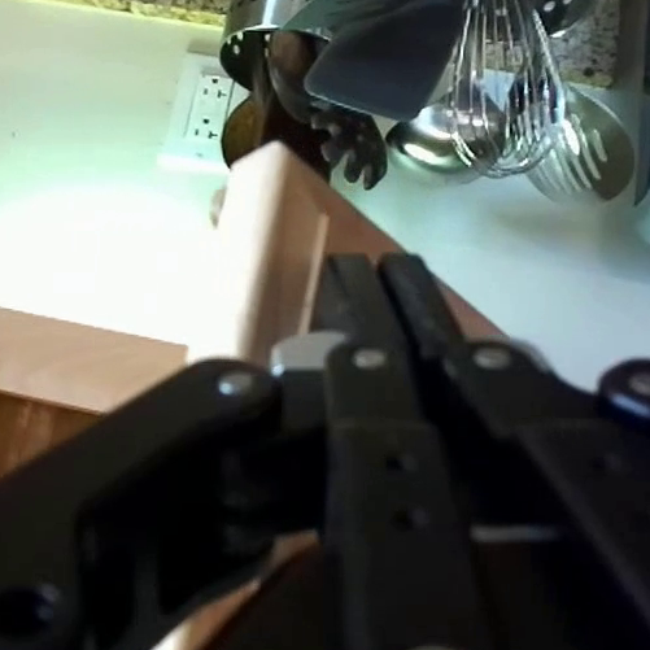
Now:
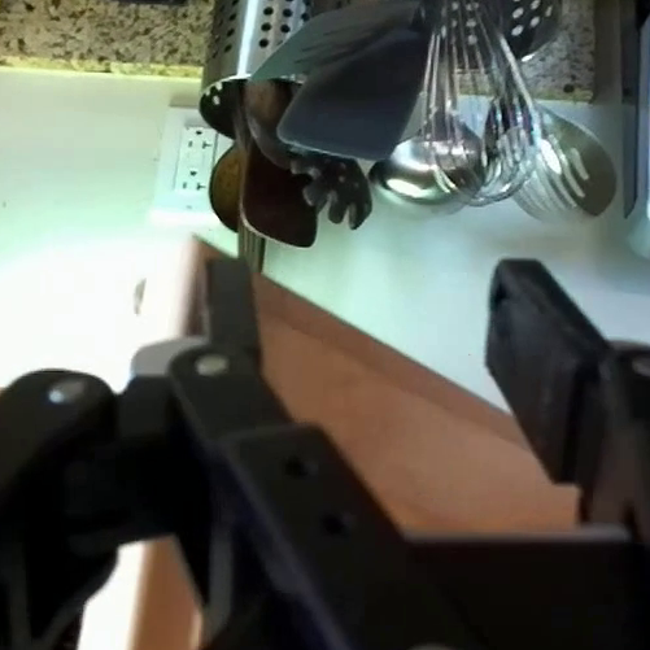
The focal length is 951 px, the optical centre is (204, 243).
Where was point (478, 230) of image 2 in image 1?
[486, 203]
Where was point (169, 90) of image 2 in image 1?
[188, 35]
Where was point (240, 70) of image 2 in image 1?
[266, 20]
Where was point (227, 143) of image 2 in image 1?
[243, 94]
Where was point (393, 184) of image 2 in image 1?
[410, 149]
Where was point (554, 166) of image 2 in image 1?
[573, 146]
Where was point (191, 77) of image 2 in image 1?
[212, 24]
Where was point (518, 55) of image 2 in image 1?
[549, 30]
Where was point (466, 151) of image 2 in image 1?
[488, 122]
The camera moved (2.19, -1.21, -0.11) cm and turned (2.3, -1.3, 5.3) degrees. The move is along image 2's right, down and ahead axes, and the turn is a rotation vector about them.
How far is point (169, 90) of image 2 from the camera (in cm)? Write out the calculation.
In image 1: (188, 35)
Lens distortion: small
With the camera's turn undone = (188, 35) rotated by (-2.3, 1.3, -5.3) degrees = (192, 76)
Disparity in x = 192 - 169 = 23 px
Pixels from centre = 192 - 204 = -12 px
Depth = (focal length * move right - pixels from centre * move ahead) / disparity = (951 * 2.19 - (-12) * (-0.11)) / 23 = (2082.69 - 1.32) / 23 = 2081.37 / 23 = 90.5 cm
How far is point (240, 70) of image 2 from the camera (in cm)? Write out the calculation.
In image 1: (266, 20)
Lens distortion: small
With the camera's turn undone = (266, 20) rotated by (-2.3, 1.3, -5.3) degrees = (268, 54)
Disparity in x = 268 - 240 = 28 px
Pixels from centre = 268 - 204 = 64 px
Depth = (focal length * move right - pixels from centre * move ahead) / disparity = (951 * 2.19 - 64 * (-0.11)) / 28 = (2082.69 - (-7.04)) / 28 = 2089.73 / 28 = 74.6 cm
